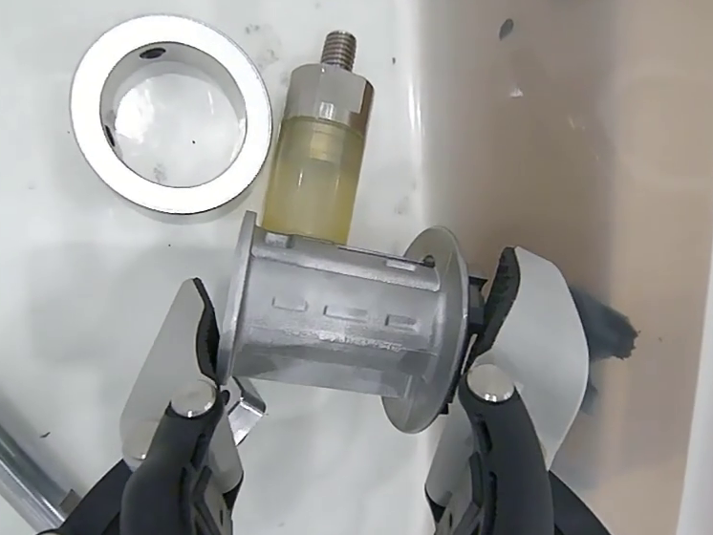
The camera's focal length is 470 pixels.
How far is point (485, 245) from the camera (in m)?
0.138
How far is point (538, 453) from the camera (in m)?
0.078
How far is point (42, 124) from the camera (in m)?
0.119
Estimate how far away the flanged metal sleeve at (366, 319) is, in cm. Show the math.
Real span ≈ 5.2 cm
Edges: (228, 293), (465, 338)
Span in pixels = √((465 − 228)² + (338 − 293)²) = 241 px
Distance = focal length × real span / span in pixels = 470 × 5.2 / 241 = 10.1 cm
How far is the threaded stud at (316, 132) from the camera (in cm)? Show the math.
Real span ≈ 2.3 cm
Edges: (280, 126), (365, 142)
Span in pixels = √((365 − 280)² + (142 − 126)²) = 86 px
Distance = focal length × real span / span in pixels = 470 × 2.3 / 86 = 12.6 cm
